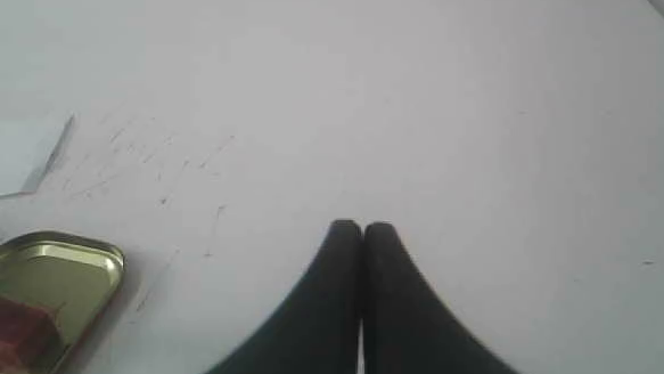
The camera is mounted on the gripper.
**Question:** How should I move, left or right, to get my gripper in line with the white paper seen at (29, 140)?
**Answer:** Left.

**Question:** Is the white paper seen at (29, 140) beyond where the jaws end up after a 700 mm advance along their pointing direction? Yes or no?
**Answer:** No.

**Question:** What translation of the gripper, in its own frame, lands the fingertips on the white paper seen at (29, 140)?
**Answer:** 251 mm left, 102 mm down, 299 mm forward.

